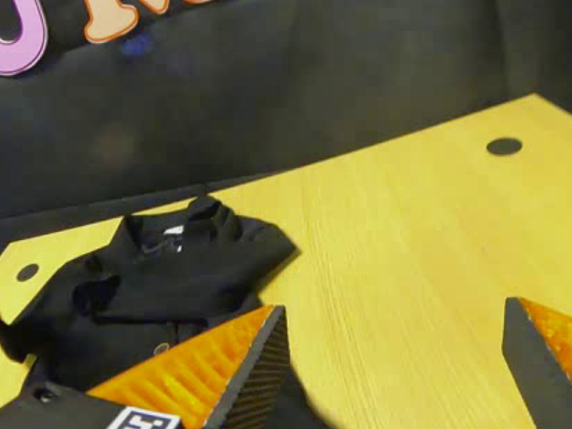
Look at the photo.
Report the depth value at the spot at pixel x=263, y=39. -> about 0.745 metres
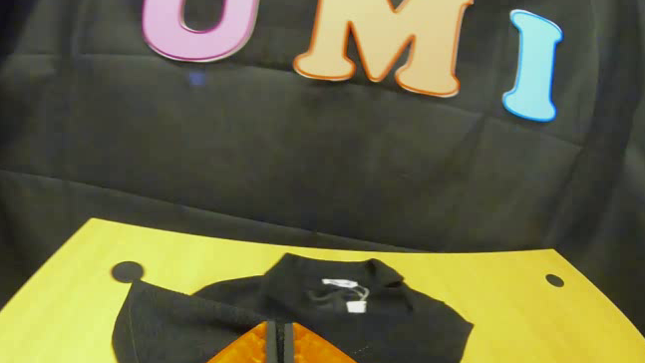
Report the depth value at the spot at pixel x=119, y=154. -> about 0.567 metres
